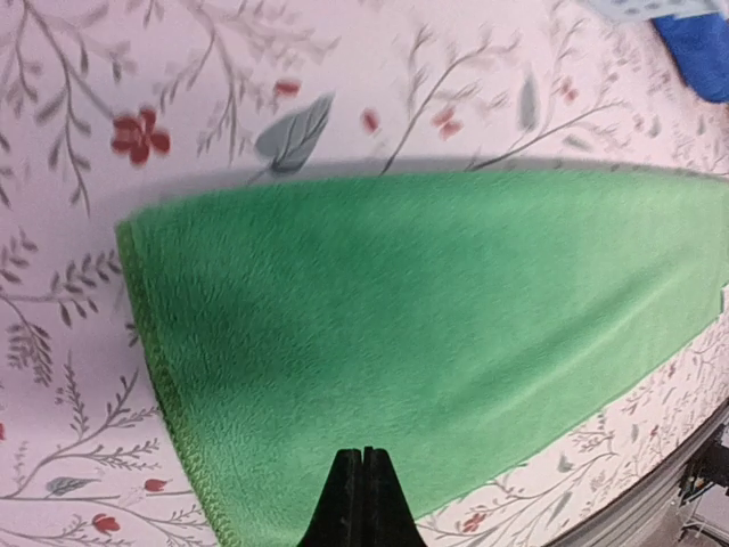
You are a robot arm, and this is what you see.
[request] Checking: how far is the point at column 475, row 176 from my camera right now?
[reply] 0.145 meters
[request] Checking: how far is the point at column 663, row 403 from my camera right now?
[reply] 0.274 meters
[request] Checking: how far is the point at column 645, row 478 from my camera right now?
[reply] 0.297 meters
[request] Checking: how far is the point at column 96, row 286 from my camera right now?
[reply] 0.101 meters
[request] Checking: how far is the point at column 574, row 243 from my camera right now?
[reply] 0.171 meters
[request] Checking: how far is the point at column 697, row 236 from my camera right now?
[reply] 0.250 meters
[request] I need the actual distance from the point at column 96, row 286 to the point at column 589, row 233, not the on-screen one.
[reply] 0.215 meters
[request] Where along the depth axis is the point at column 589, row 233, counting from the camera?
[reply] 0.176 meters
